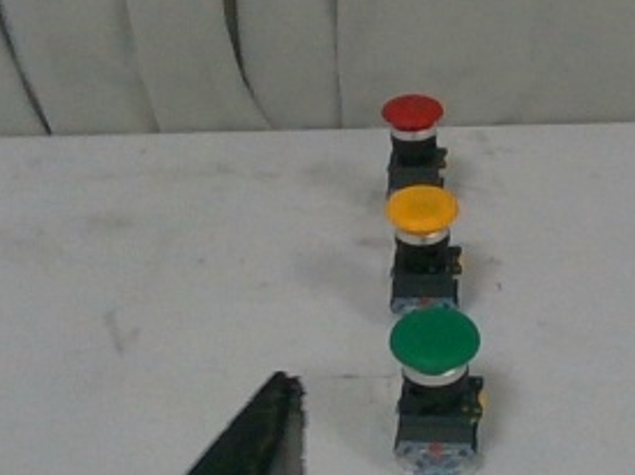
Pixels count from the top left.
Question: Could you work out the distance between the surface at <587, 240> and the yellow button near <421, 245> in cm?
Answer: 14.6

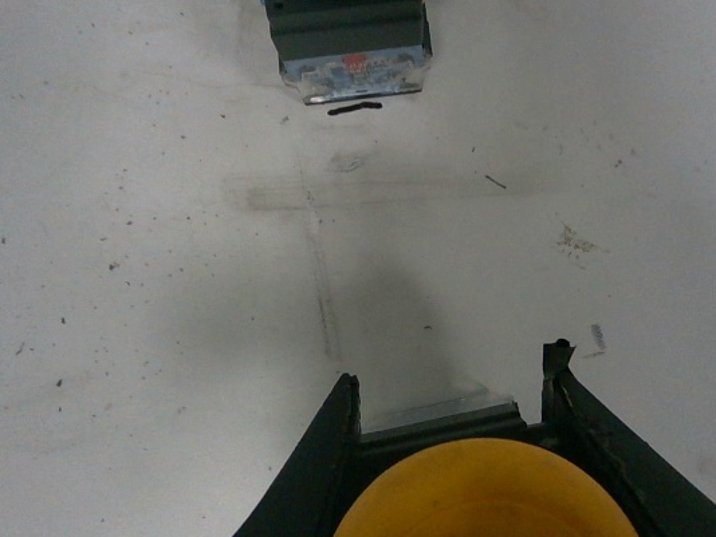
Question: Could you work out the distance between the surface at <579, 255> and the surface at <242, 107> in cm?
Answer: 9.9

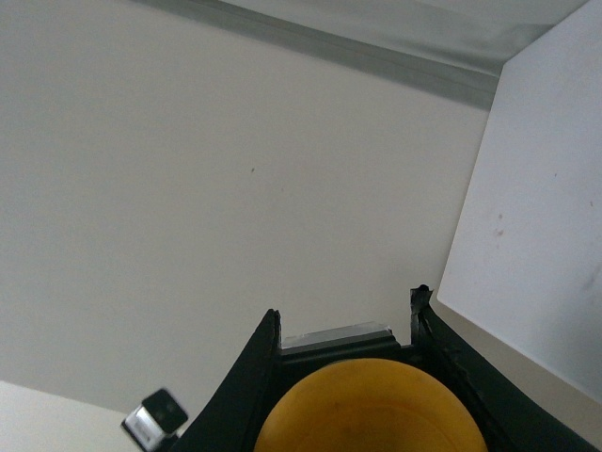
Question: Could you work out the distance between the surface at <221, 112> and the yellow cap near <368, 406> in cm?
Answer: 69.1

